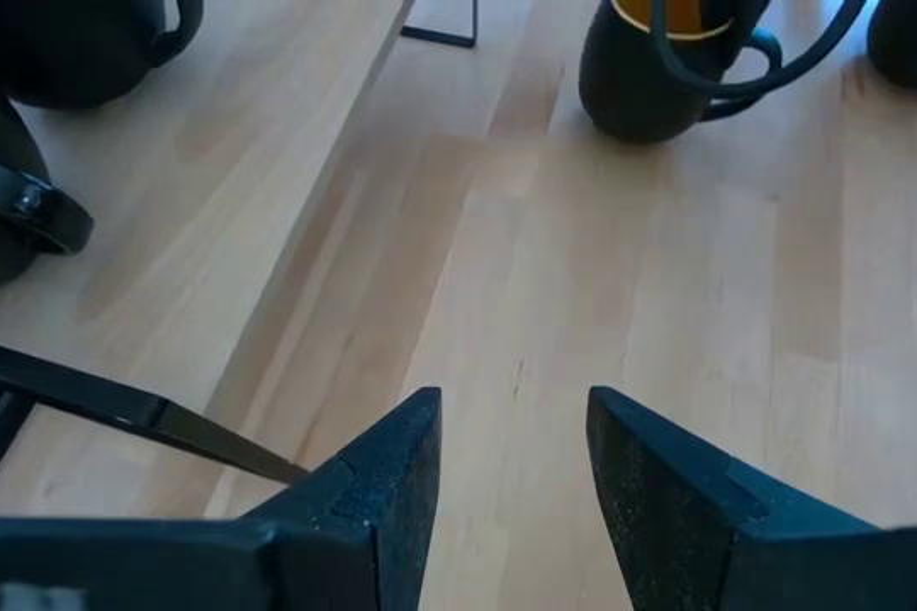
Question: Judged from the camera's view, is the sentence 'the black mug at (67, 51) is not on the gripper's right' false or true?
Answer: true

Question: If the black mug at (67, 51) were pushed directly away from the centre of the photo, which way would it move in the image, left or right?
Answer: left

